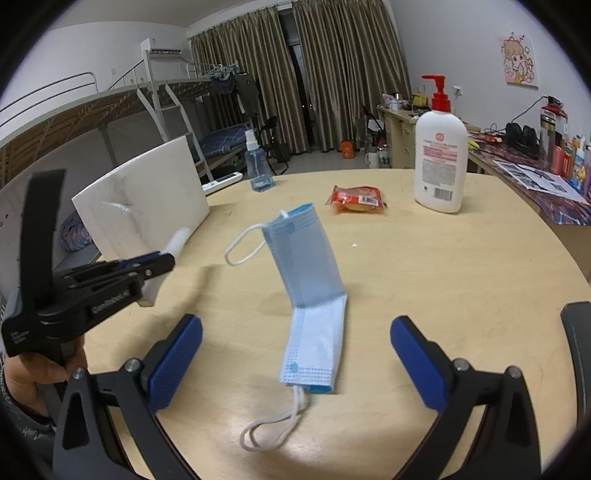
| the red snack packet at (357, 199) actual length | 3.1 in |
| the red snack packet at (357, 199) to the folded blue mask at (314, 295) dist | 6.9 in |
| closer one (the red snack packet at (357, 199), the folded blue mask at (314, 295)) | the folded blue mask |
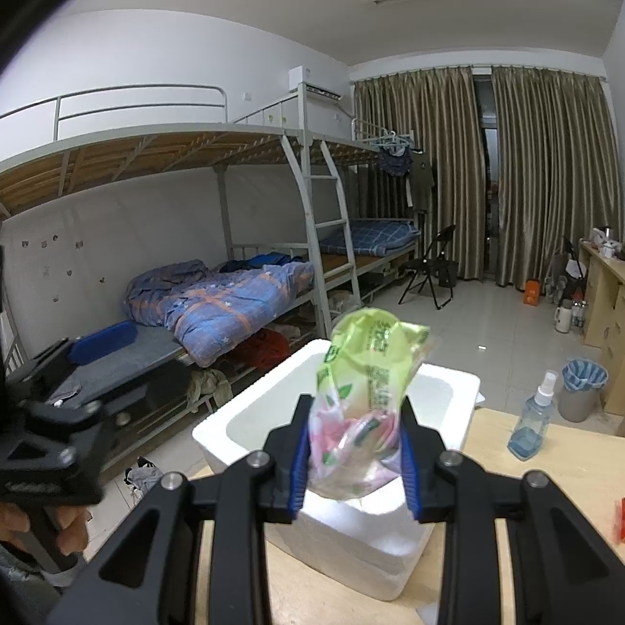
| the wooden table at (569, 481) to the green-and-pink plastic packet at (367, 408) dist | 14.2 in |
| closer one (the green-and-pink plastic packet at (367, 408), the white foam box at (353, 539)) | the green-and-pink plastic packet |
